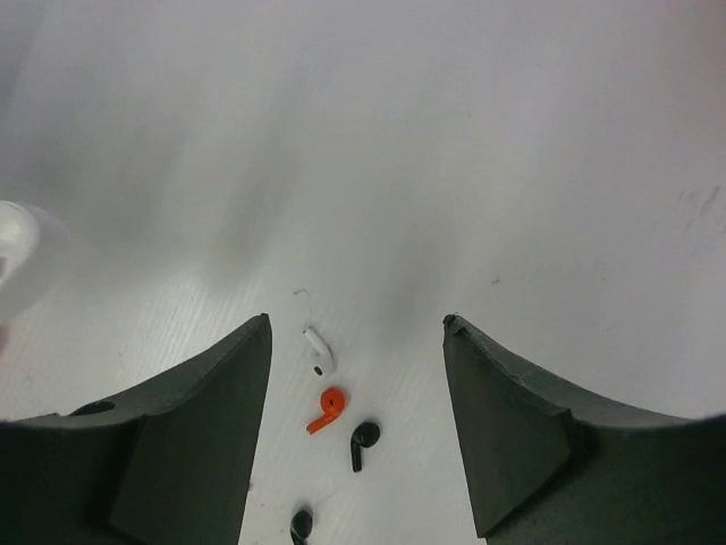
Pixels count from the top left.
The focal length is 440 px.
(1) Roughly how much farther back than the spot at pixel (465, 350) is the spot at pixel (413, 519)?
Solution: 6.4 inches
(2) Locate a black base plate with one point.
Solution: Black base plate not found
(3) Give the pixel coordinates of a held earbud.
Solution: Not visible
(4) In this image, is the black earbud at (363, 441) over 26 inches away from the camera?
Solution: No
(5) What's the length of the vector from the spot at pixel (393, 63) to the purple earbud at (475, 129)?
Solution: No purple earbud visible
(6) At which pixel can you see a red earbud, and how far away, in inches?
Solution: (327, 410), 10.7 inches
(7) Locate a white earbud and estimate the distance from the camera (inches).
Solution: (319, 351), 11.0 inches
